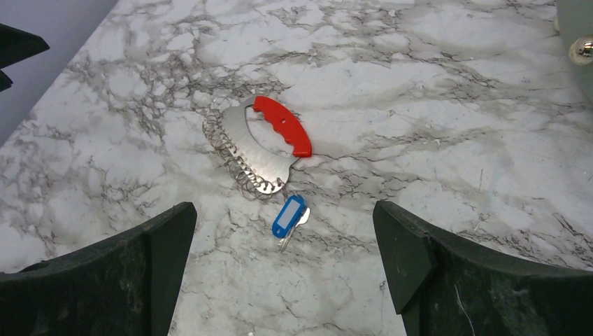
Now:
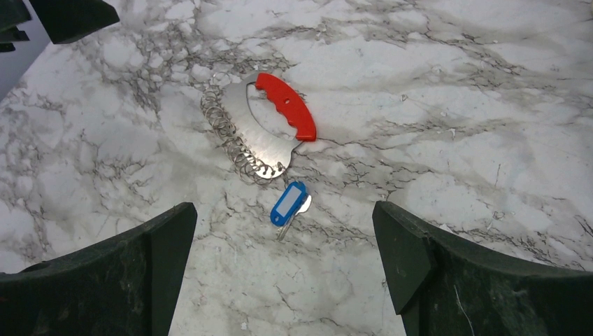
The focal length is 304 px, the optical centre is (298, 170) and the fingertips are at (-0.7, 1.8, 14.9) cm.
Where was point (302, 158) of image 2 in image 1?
[299, 173]
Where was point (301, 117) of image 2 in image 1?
[296, 135]
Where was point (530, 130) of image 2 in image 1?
[507, 137]
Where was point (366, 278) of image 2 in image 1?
[365, 283]
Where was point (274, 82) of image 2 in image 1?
[270, 104]
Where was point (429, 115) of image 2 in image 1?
[415, 128]
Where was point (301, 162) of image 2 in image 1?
[299, 176]
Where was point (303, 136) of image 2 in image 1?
[299, 153]
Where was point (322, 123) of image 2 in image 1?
[317, 140]
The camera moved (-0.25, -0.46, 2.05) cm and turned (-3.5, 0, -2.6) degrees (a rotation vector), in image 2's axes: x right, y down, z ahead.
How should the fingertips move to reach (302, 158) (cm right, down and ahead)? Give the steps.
In image 1: (299, 173)
Lens distortion: small
With the camera's turn undone = (299, 173) rotated by (3.5, 0, 2.6) degrees = (299, 154)
Shift in y = 154 - 158 = -4 px, too small to triangulate
Depth by eye ≈ 31.4 cm
Right of the camera = (x - centre x) * depth / focal length = (302 - 298) * 31.4 / 304 = 0.4 cm
Down from the camera = (y - centre y) * depth / focal length = (158 - 170) * 31.4 / 304 = -1.2 cm
Offset = (right, down, depth) - fingertips = (0.4, -1.2, 31.4) - (-0.7, 1.8, 14.9) = (1.1, -3.0, 16.5) cm
If I closed now, would that point be between the fingertips? no
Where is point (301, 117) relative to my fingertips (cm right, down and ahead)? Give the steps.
In image 1: (296, 135)
Lens distortion: small
With the camera's turn undone = (296, 135) rotated by (3.5, 0, 2.6) degrees = (298, 116)
Shift in x = 298 - 301 = -3 px, too small to triangulate
Depth by eye ≈ 32.4 cm
Right of the camera = (x - centre x) * depth / focal length = (301 - 298) * 32.4 / 304 = 0.3 cm
Down from the camera = (y - centre y) * depth / focal length = (117 - 170) * 32.4 / 304 = -5.6 cm
Offset = (right, down, depth) - fingertips = (0.3, -5.6, 32.4) - (-0.7, 1.8, 14.9) = (1.0, -7.4, 17.5) cm
If I closed now, would that point be between the fingertips? no
